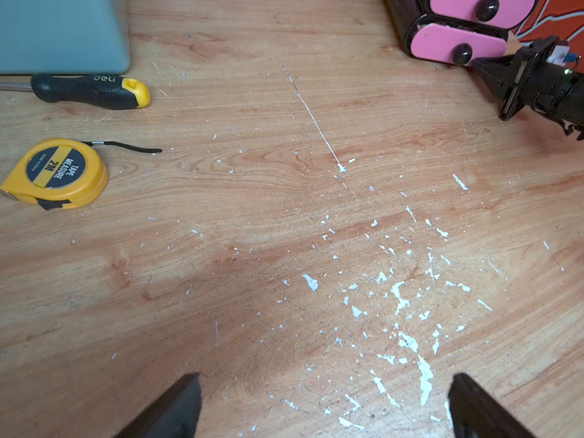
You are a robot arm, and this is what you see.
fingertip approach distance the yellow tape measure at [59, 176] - 16.2 cm
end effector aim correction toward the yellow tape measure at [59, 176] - 22.2 cm to the left, 2.5 cm up
